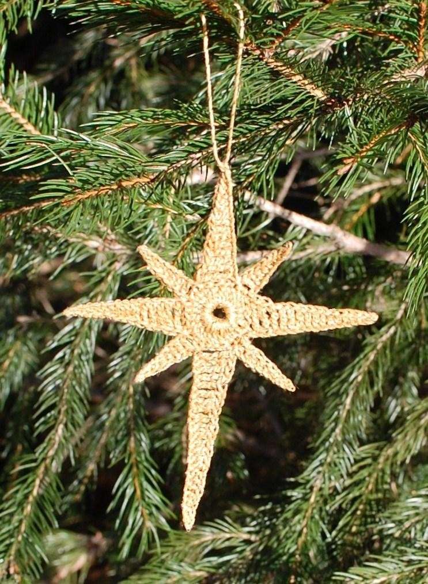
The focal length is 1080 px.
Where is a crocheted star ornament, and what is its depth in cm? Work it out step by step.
Pixel: (216, 313)
Edges: (191, 526), (236, 2)
Span in the image = √((236 - 191)² + (526 - 2)²) = 526 px
Actual span ≈ 18.6 cm
Distance from the camera = focal length · actual span / span in the image = 1080 · 18.6 / 526 = 38.2 cm
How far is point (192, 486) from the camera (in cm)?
38.1
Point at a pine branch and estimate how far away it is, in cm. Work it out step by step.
Pixel: (339, 433)
Edges: (294, 571), (401, 305)
Span in the image = √((401 - 294)² + (571 - 305)²) = 287 px
Actual span ≈ 13.3 cm
Distance from the camera = focal length · actual span / span in the image = 1080 · 13.3 / 287 = 50.0 cm
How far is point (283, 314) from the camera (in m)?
0.382
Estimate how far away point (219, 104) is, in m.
0.422
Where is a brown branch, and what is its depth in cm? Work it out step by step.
Pixel: (333, 233)
Edges: (243, 197), (407, 262)
Span in the image = √((407 - 243)² + (262 - 197)²) = 176 px
Actual span ≈ 8.1 cm
Distance from the camera = focal length · actual span / span in the image = 1080 · 8.1 / 176 = 49.7 cm
